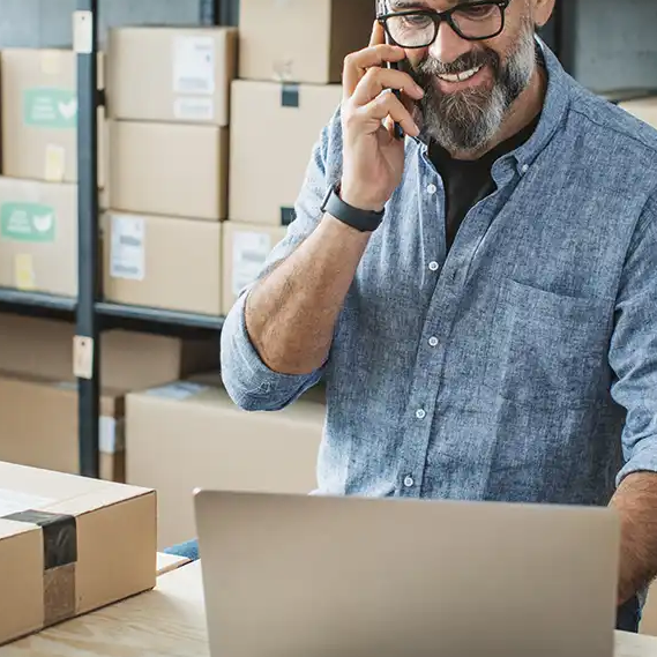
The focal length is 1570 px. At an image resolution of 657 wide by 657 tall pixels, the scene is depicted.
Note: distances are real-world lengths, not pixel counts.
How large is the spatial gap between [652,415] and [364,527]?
55cm

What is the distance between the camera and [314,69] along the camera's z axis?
10.4 ft

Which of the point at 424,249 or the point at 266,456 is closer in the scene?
the point at 424,249

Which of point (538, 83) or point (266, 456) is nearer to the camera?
point (538, 83)

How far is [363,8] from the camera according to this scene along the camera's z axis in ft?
10.5

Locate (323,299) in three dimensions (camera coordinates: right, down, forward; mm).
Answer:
(-5, -34, 1829)

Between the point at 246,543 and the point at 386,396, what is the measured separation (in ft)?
1.91

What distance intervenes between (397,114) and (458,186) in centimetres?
17

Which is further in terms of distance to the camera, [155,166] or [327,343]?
[155,166]

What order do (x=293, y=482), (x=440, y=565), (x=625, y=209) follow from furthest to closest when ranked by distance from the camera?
(x=293, y=482) > (x=625, y=209) > (x=440, y=565)

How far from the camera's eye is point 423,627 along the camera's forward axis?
1.32 m

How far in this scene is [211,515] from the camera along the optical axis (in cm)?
133

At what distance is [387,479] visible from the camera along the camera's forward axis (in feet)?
6.24

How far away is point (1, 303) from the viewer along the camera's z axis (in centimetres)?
406

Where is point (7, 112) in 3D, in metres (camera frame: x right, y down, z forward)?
(-0.73, -0.49, 3.59)

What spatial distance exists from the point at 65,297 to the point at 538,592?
96.3 inches

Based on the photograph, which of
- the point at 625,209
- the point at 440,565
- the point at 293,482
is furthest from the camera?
the point at 293,482

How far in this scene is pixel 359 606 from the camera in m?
1.32

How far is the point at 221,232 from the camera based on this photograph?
3.33m

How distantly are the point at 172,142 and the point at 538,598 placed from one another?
2.21 metres

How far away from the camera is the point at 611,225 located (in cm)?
182

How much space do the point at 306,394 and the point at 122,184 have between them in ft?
2.01

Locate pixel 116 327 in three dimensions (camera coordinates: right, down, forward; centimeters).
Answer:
(-49, 0, 366)
